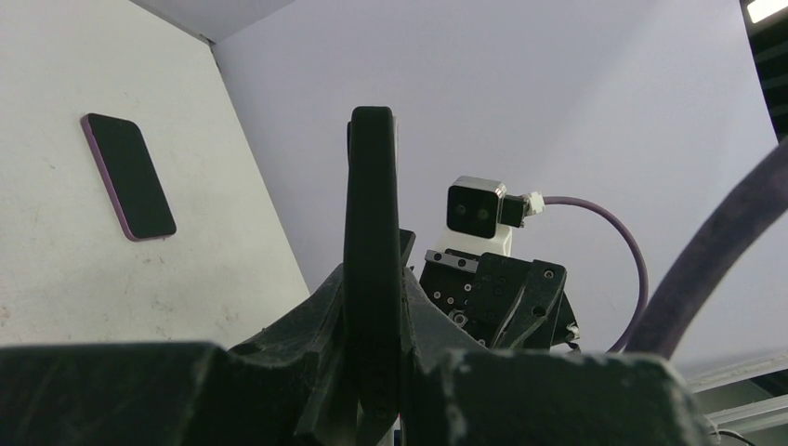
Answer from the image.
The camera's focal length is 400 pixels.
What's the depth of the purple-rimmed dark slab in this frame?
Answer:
About 44.6 cm.
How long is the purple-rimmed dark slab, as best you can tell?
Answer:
It's about 14.7 cm long.
